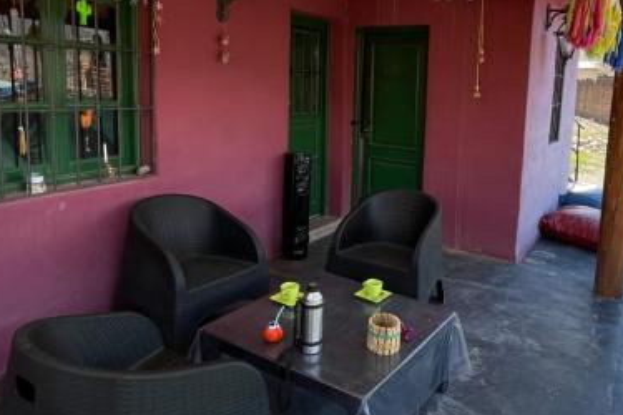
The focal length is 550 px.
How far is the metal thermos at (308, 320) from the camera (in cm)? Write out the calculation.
Opposite edges: (312, 285), (309, 354)
Real size across the line of sight ≈ 28.7 cm
Size in pixels = √((312 − 309)² + (354 − 285)²) = 69 px
Distance from the camera = focal length × real size / size in pixels = 550 × 28.7 / 69 = 228.8 cm
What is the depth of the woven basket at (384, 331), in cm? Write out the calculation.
Opposite edges: (384, 312), (384, 357)
Real size across the line of sight ≈ 18.8 cm
Size in pixels = 357 − 312 = 45 px
Distance from the camera = focal length × real size / size in pixels = 550 × 18.8 / 45 = 229.8 cm
